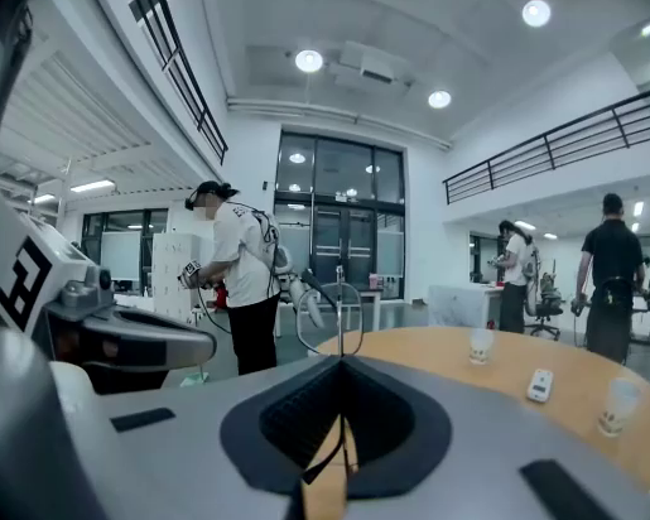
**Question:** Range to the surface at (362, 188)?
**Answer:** 4.67 m

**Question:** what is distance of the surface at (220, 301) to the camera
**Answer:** 3.73 m

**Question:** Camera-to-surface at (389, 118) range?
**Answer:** 4.08 m

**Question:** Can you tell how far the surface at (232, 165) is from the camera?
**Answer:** 4.05 m

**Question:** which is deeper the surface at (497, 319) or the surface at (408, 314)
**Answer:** The surface at (408, 314)

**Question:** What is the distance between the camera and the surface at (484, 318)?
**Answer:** 1.64 m

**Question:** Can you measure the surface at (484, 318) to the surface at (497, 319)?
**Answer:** 0.38 m

